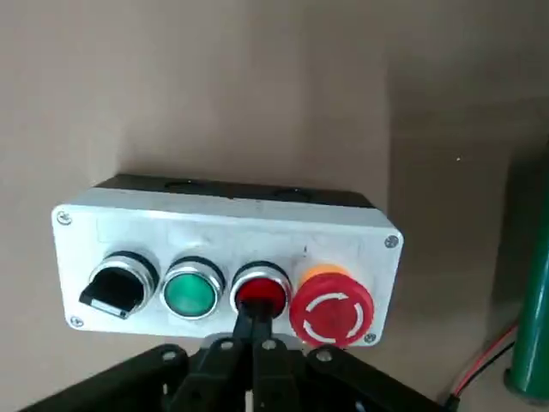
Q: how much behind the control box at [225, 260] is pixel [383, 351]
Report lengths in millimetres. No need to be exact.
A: 104mm.
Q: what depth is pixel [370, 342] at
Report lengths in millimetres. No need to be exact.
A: I'd say 184mm.
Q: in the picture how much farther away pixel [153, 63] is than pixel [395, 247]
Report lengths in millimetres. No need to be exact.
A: 30mm.
